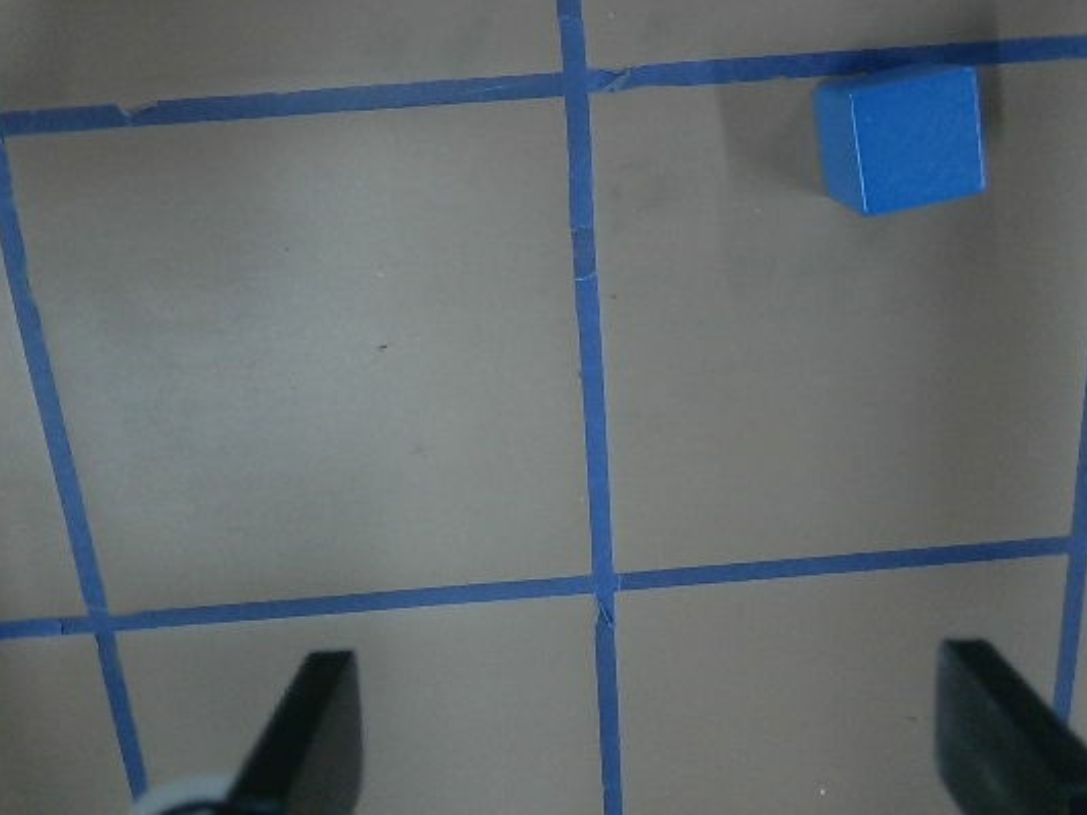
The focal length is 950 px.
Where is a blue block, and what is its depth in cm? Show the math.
Location: (901, 140)
Endpoints: (822, 152), (980, 126)
Apparent size = sqrt((980 - 822)^2 + (152 - 126)^2) = 160 px
Physical size ≈ 6.2 cm
Distance = focal length * physical size / apparent size = 950 * 6.2 / 160 = 36.8 cm
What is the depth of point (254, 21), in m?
0.39
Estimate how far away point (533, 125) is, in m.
0.40
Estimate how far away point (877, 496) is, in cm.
46.0
